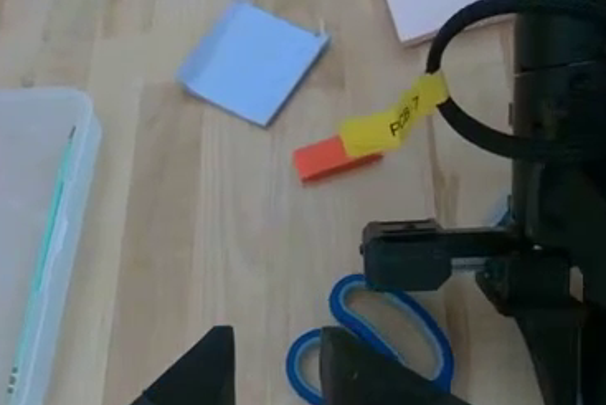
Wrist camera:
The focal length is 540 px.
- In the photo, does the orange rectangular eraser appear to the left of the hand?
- no
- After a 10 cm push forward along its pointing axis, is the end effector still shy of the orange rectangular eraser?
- yes
